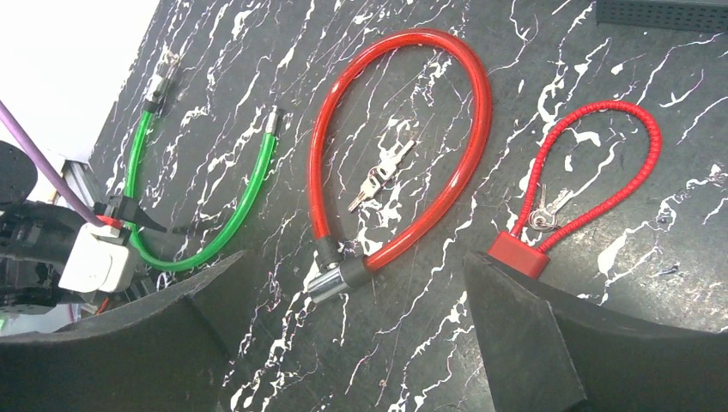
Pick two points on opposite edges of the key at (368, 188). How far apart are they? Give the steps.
Actual size: about 3.4 cm
Edge pixels: (355, 209), (376, 178)
Size in pixels = sqrt((376 - 355)^2 + (209 - 178)^2) = 37 px
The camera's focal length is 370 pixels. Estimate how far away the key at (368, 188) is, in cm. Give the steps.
Depth = focal length * actual size / size in pixels = 370 * 3.4 / 37 = 34.0 cm
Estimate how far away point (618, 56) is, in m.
0.243
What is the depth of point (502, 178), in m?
0.271
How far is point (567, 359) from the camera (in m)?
0.071
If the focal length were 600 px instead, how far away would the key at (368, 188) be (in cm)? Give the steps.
Depth = focal length * actual size / size in pixels = 600 * 3.4 / 37 = 55.1 cm
